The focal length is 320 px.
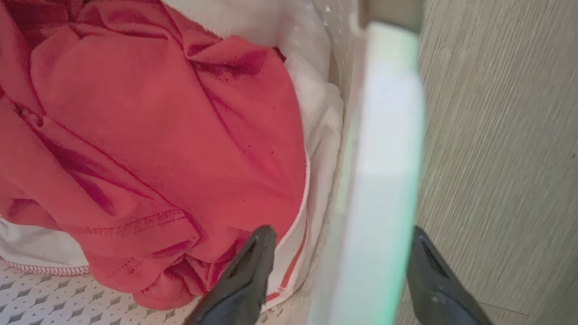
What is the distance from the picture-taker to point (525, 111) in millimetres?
182

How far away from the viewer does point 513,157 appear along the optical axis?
189 millimetres

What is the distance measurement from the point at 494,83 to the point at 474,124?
2.7 centimetres

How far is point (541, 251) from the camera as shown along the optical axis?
19.5 cm

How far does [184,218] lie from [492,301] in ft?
0.732

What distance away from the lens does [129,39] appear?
0.176 meters

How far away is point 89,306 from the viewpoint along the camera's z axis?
0.224 metres

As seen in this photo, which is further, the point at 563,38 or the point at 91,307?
the point at 91,307

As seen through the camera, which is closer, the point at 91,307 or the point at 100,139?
the point at 100,139

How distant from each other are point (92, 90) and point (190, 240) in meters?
0.093

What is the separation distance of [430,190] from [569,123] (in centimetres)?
9.5

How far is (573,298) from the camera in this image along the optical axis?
7.74 inches

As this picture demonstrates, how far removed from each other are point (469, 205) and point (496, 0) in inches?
5.06

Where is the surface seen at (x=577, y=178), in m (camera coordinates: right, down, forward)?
(0.189, 0.010, 0.181)

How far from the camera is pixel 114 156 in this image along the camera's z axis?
0.584ft

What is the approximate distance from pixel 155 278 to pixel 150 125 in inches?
3.51

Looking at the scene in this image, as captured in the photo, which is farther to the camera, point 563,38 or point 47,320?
point 47,320

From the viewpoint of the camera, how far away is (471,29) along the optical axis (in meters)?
0.182

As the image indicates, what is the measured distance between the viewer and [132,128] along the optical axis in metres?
0.175

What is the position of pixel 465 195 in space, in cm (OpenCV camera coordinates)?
(12.0, 2.2, 20.1)

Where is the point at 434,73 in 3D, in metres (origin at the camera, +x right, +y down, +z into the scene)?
(0.091, -0.056, 0.192)
